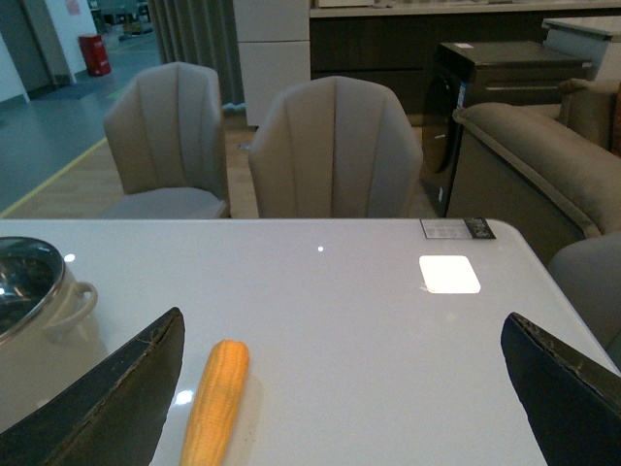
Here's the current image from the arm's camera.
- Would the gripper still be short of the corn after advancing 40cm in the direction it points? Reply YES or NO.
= NO
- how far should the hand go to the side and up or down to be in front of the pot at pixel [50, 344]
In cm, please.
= 28.5 left / 23.2 down
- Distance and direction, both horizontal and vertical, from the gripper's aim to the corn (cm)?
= 10.6 left / 28.2 down
